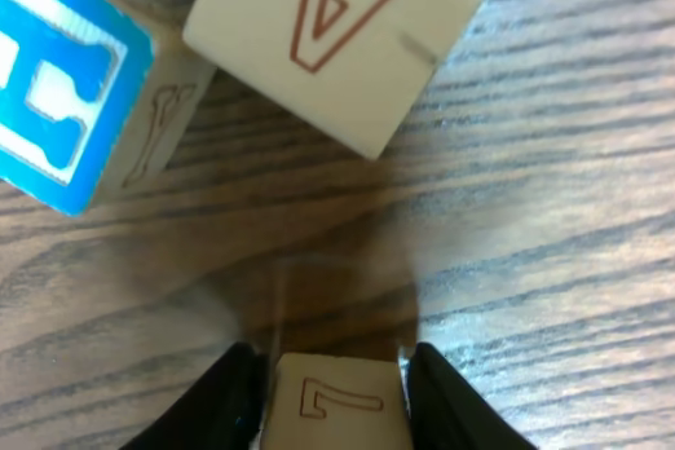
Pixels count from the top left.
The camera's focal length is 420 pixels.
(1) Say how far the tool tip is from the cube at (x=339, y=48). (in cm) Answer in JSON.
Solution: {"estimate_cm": 7.0}
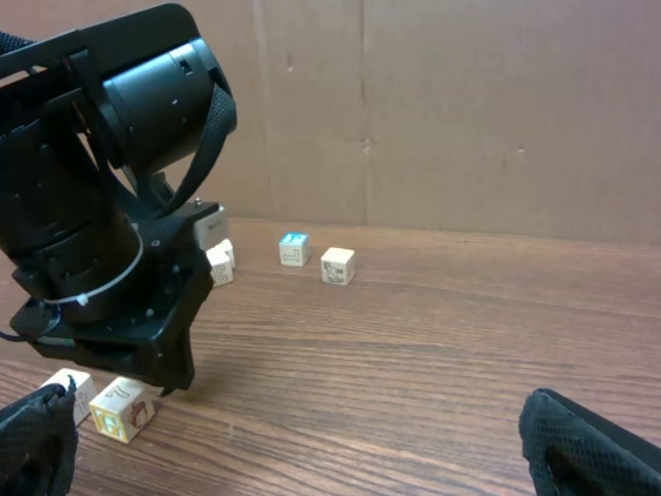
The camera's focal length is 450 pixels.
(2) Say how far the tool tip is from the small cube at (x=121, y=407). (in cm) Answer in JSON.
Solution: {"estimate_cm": 26.9}
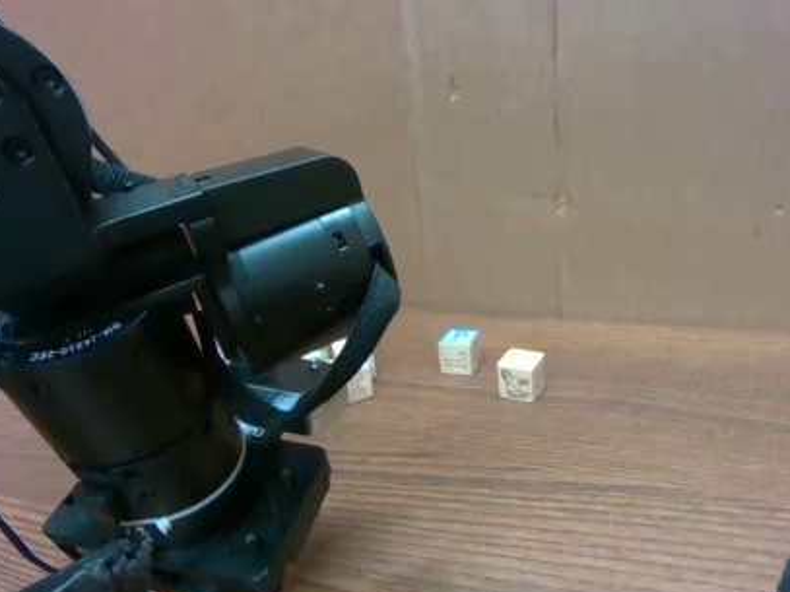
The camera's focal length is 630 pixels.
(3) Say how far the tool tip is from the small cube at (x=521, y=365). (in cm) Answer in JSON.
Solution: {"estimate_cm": 39.9}
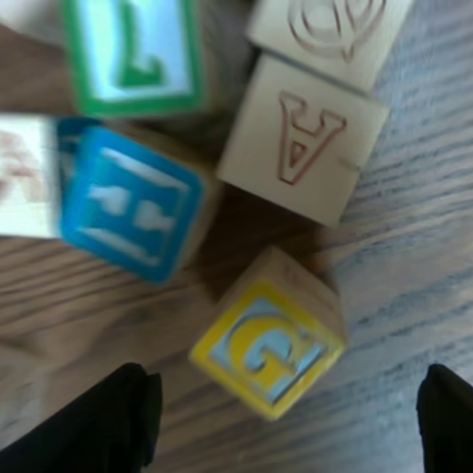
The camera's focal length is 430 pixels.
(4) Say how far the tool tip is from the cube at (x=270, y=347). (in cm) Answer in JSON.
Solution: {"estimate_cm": 1.4}
